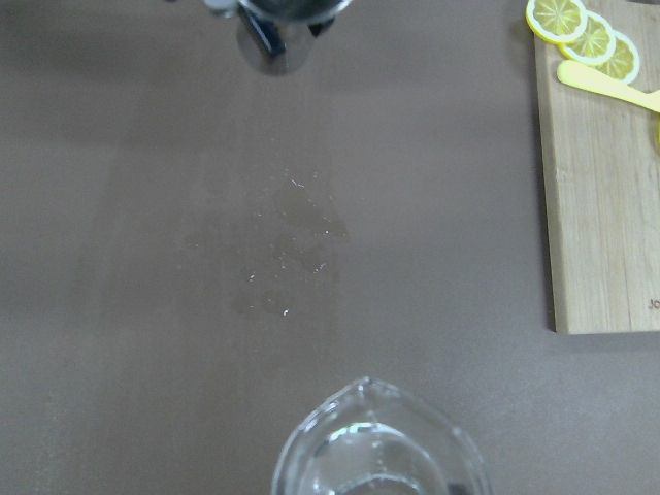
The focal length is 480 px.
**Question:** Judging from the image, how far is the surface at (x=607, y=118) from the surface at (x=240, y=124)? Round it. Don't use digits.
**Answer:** Thirty-four centimetres

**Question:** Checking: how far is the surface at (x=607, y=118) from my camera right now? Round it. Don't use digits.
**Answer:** Forty-five centimetres

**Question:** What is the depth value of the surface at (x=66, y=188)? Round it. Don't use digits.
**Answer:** Thirty-seven centimetres

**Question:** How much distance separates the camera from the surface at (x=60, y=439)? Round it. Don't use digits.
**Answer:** Thirty-five centimetres

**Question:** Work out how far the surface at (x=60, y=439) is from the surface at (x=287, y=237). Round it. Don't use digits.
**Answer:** Twenty-three centimetres

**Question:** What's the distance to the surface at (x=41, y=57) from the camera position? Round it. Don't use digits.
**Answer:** Thirty-eight centimetres

